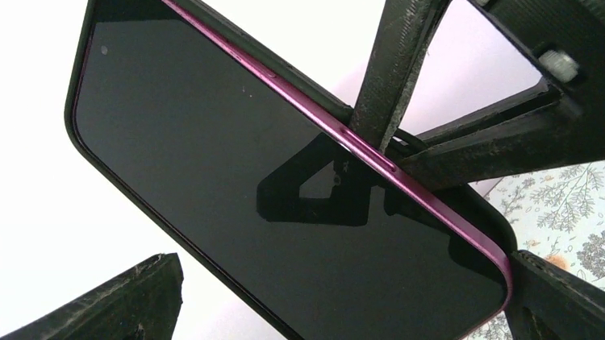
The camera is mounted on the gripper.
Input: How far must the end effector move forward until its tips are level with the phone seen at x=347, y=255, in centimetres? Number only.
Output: 0.6
